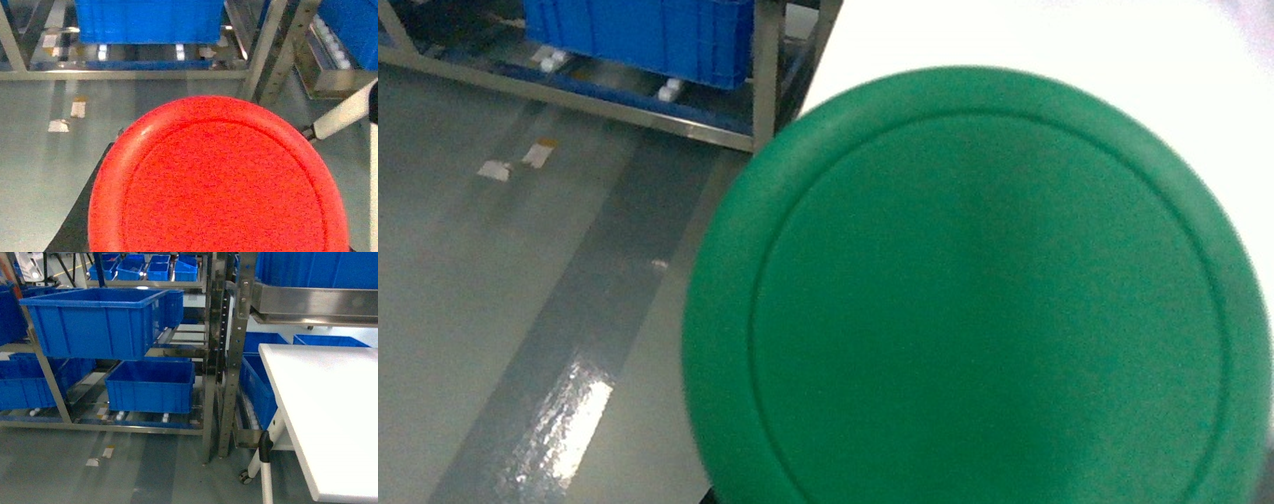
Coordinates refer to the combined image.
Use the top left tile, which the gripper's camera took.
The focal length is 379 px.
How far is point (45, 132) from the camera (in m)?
1.24
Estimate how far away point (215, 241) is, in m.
0.06
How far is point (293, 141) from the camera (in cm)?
6.5
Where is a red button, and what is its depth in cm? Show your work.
Position in the image: (218, 199)
Edge pixels: (92, 191), (338, 191)
Span in pixels = 338 - 92 = 246 px
Physical span ≈ 4.1 cm
Depth = focal length × physical span / span in pixels = 379 × 4.1 / 246 = 6.3 cm
